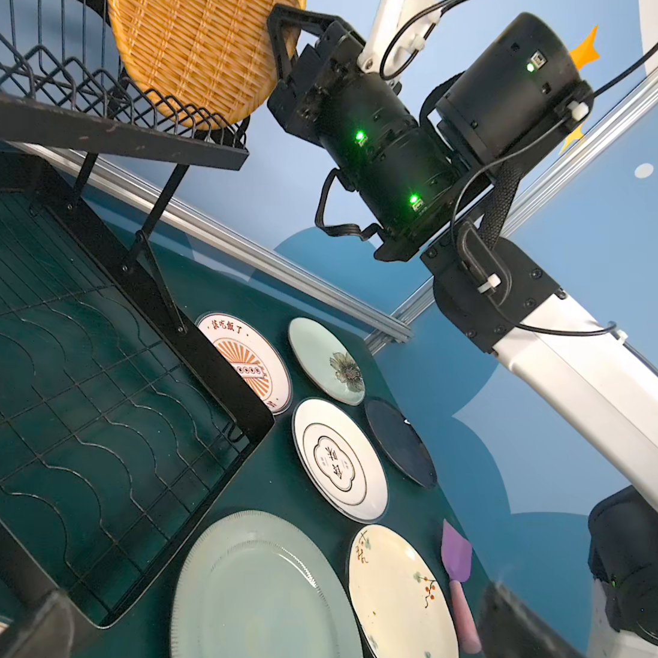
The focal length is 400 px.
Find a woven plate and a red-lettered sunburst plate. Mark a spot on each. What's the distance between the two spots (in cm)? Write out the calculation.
Woven plate: pixel (189, 26), depth ≈ 34.1 cm
Red-lettered sunburst plate: pixel (233, 336), depth ≈ 62.1 cm
Offset in the image plane ≈ 22.4 cm
Depth offset = 62.1 − 34.1 = 28.0 cm
Distance = √(offset in the image plane² + depth offset²) = √(22.4² + 28.0²) = 35.9 cm
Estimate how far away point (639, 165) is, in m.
0.750
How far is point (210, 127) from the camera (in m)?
0.351
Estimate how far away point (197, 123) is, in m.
0.349
